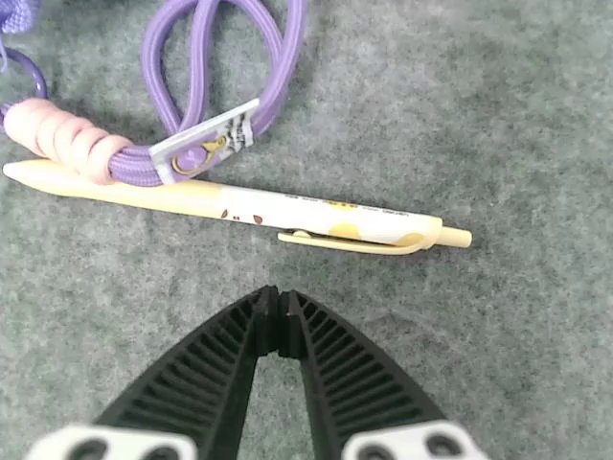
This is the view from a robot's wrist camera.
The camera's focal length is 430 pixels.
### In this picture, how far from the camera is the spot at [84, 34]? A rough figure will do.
150 mm

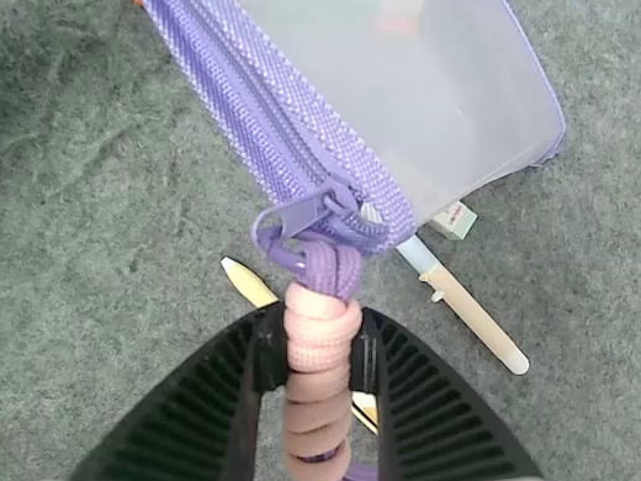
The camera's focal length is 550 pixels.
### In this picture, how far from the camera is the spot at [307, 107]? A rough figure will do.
135 mm

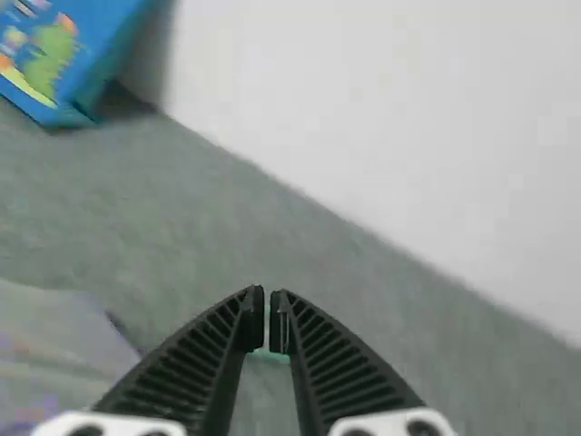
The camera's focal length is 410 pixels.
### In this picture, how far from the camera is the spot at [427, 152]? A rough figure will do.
440 mm

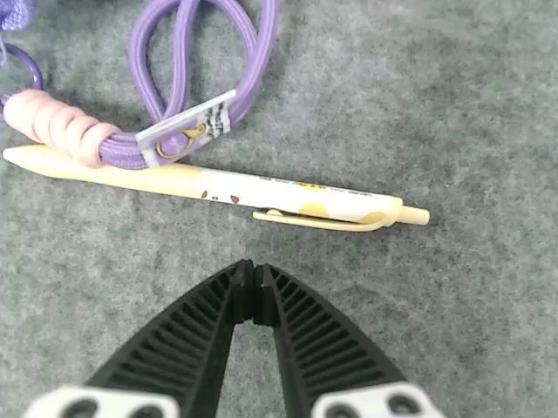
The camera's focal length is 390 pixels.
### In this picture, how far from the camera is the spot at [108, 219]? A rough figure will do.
146 mm

